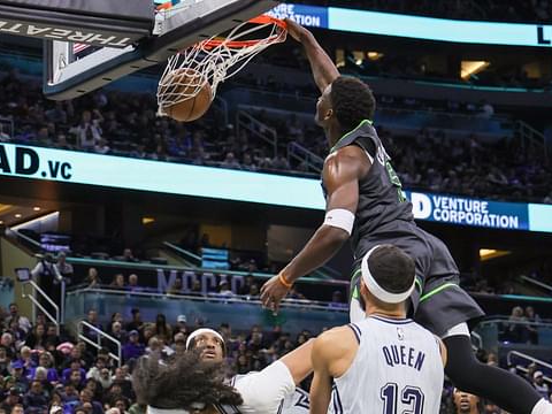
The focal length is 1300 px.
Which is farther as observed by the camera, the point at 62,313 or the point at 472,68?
the point at 472,68

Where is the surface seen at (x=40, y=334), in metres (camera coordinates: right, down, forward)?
(-3.54, 1.91, 19.57)

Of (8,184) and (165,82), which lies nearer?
(165,82)

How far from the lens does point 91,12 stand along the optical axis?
23.8 ft

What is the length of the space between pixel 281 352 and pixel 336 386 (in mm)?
16517

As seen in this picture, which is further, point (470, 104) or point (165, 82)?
point (470, 104)

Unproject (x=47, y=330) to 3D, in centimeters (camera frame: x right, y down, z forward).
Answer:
(-356, 193, 2031)

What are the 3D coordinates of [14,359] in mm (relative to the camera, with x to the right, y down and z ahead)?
(-3695, 2152, 18384)

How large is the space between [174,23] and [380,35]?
2842 cm

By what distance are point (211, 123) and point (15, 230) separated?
6.13 metres

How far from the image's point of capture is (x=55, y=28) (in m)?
7.25

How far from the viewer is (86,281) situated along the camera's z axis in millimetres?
23995

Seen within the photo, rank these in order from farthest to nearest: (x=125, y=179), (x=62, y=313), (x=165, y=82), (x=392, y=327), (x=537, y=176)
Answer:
(x=537, y=176) > (x=125, y=179) > (x=62, y=313) > (x=165, y=82) > (x=392, y=327)

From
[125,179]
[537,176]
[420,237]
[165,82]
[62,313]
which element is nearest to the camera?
[420,237]

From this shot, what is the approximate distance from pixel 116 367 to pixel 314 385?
14.7m

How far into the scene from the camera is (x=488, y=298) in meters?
29.3

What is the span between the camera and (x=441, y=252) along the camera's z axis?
6.13 m

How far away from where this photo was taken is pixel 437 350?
17.3 ft

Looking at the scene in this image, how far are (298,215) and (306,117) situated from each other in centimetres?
352

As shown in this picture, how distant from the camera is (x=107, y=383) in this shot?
695 inches

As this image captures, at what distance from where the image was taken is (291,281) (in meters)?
5.79

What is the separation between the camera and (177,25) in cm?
734

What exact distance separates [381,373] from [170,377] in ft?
2.87
